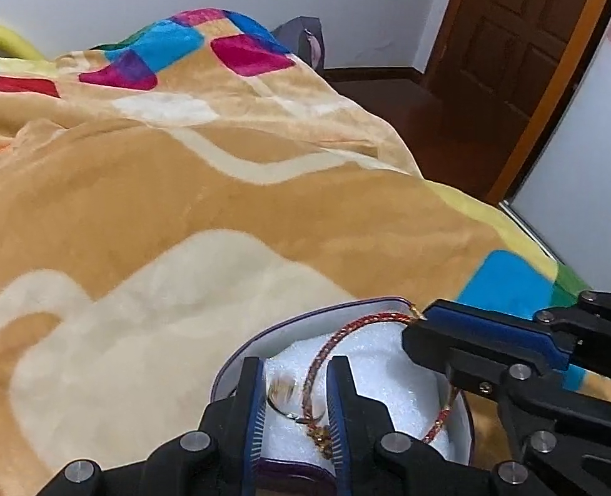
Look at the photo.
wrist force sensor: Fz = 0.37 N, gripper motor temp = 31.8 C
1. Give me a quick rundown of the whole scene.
A bedroom-like space with a big tan and cream blanket with multicolored patches filling most of the view, and a brown door and a grey bag in the background. In front, black gripper fingers with blue pads are at a small open case with a white lining, which holds a braided red cord and a ring-like metal piece. Another black jaw-like part with a blue strip comes in from the right.
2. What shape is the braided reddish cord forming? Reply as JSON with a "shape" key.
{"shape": "curved loop"}
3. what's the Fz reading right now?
Fz is reading 0.37 N.
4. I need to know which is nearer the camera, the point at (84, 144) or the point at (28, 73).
The closer one is the point at (84, 144).
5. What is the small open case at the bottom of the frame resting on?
It's resting on the patterned blanket.
